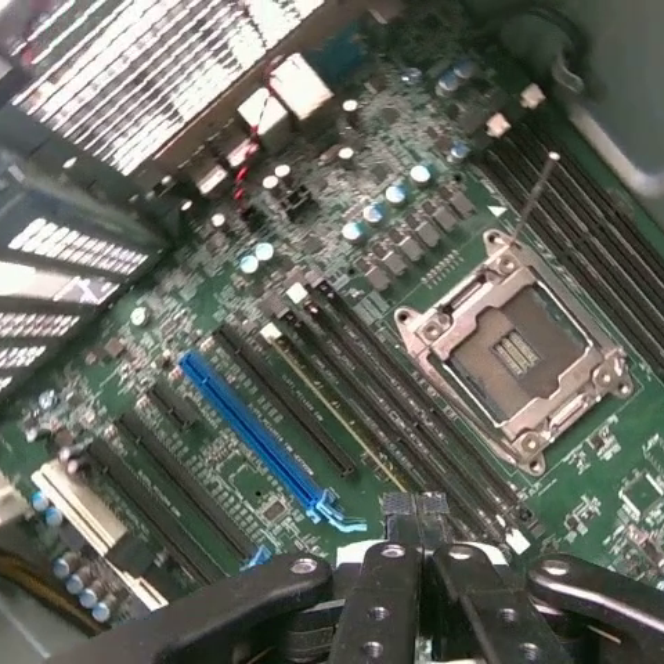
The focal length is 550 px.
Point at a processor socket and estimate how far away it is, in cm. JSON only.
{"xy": [511, 346], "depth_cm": 26.0}
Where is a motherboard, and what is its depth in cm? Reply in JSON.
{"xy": [400, 331], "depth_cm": 26.0}
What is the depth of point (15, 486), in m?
0.260
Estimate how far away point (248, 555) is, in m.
0.254
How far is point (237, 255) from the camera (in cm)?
26.0
